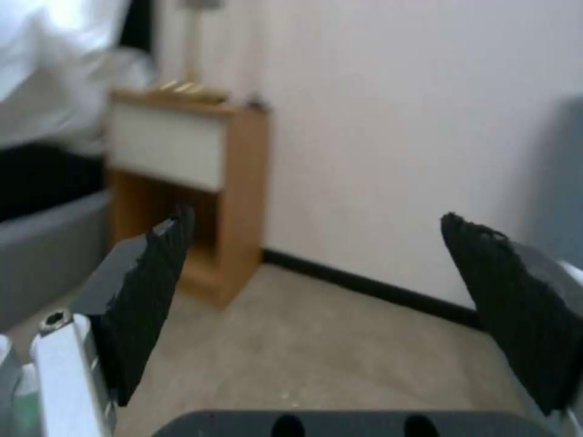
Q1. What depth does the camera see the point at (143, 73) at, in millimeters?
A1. Its depth is about 1069 millimeters.

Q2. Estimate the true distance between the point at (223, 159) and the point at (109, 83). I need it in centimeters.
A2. Close to 46.6 centimeters.

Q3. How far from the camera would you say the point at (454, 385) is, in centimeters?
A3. I'd estimate 74.1 centimeters.

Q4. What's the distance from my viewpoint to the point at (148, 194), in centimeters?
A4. The camera is 102.2 centimeters from the point at (148, 194).

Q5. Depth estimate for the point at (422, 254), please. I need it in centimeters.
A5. 96.7 centimeters or so.

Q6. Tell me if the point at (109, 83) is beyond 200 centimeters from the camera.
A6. no

